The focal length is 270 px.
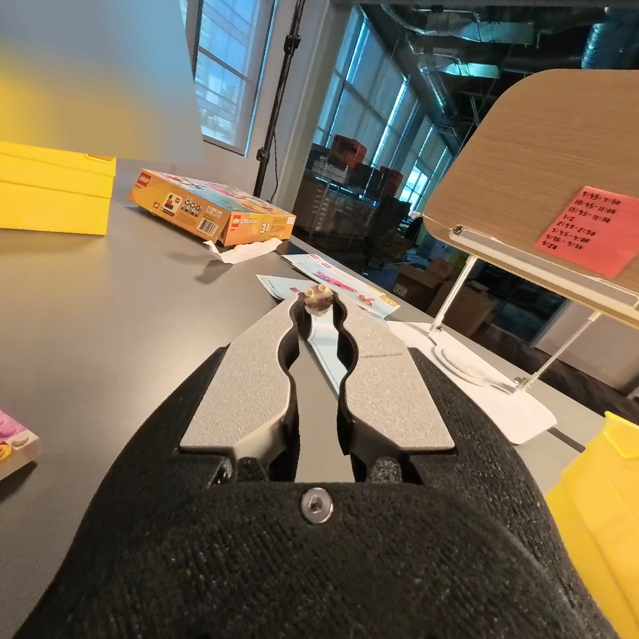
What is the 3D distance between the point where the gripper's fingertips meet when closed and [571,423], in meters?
0.436

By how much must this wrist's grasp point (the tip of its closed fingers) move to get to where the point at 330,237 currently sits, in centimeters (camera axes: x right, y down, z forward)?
(18.1, -131.5, 419.0)

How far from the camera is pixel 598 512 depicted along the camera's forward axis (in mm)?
145

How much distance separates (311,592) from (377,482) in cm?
2.2

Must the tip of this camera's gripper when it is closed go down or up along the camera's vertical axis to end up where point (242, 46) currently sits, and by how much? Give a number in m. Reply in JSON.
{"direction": "up", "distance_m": 2.743}

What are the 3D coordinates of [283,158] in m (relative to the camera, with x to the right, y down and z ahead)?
(-0.433, -1.911, 3.184)

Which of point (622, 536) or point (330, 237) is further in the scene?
point (330, 237)

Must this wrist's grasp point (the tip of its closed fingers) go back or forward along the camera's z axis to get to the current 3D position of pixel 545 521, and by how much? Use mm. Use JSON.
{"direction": "back", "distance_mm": 102}

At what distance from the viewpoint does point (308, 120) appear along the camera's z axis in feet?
10.453

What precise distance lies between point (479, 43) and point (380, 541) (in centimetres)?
468.9

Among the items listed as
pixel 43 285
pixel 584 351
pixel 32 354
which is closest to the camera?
pixel 32 354

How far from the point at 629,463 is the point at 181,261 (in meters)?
0.444

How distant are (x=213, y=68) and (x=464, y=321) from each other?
348.7 centimetres

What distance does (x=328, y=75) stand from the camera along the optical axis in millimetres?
3063

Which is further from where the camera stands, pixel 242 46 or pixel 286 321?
pixel 242 46

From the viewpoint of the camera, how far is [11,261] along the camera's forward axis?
0.246m

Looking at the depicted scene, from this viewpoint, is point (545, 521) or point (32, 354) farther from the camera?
point (32, 354)

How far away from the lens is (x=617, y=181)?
0.920 ft

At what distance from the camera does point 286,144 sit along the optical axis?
3139 millimetres

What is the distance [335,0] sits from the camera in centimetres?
266.9

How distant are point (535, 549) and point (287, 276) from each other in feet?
1.439

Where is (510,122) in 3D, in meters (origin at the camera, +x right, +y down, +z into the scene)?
(0.250, -0.258, 0.351)

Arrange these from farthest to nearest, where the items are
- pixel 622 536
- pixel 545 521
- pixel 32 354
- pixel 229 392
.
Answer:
1. pixel 32 354
2. pixel 622 536
3. pixel 229 392
4. pixel 545 521

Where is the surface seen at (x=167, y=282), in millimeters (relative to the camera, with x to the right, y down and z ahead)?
(-175, -42, 309)

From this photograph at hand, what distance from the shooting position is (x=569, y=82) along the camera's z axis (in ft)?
1.047

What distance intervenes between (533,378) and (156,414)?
16.81 inches

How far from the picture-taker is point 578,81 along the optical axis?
1.030 ft
